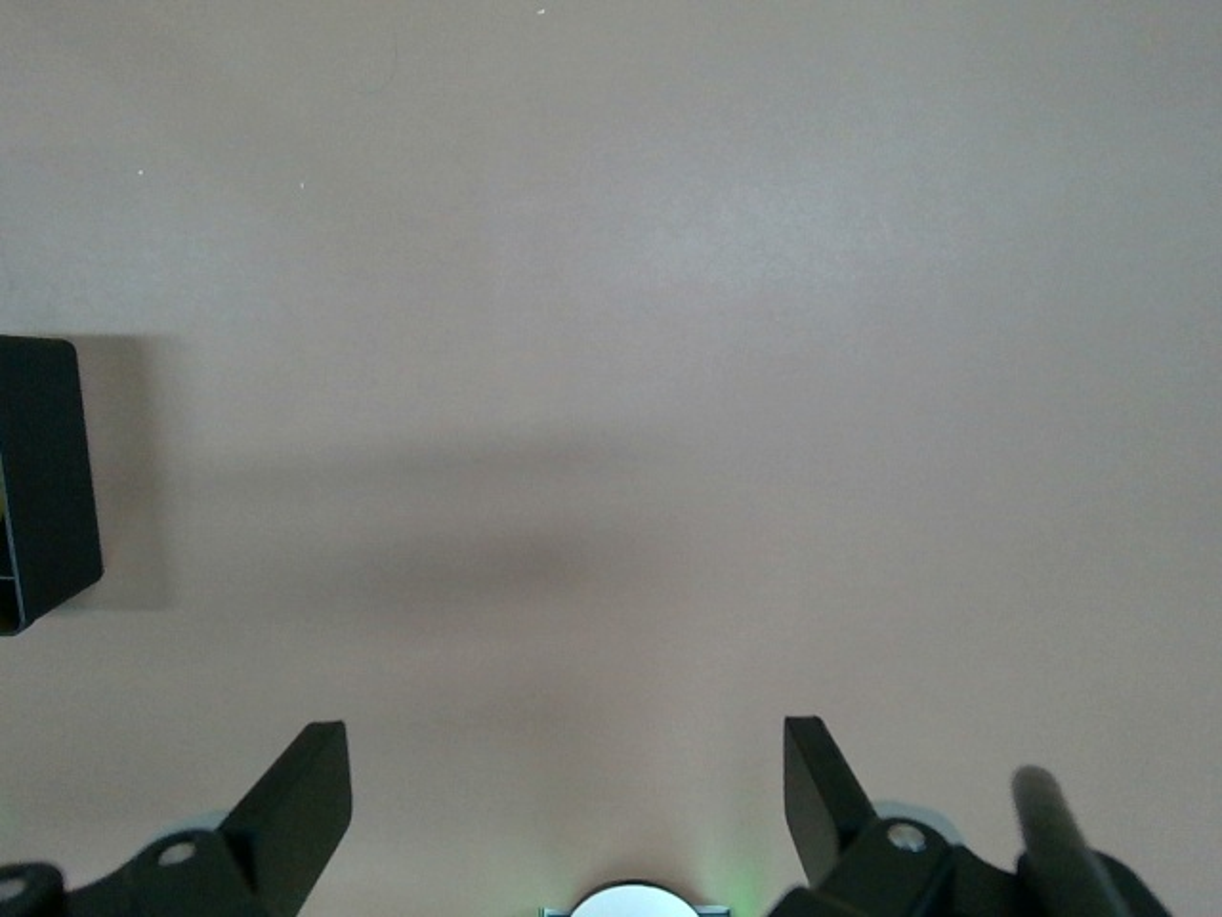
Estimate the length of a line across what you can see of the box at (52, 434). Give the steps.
Physical size ≈ 22.6 cm
Edge pixels: (52, 339), (52, 610)
Size in pixels = 610 − 339 = 271 px
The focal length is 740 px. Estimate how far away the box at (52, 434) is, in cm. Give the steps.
Depth = focal length × physical size / size in pixels = 740 × 22.6 / 271 = 61.7 cm
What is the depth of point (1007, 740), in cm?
67.8
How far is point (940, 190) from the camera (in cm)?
59.4
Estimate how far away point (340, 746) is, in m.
0.147
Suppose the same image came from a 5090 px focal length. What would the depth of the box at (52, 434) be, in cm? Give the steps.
Depth = focal length × physical size / size in pixels = 5090 × 22.6 / 271 = 424.5 cm
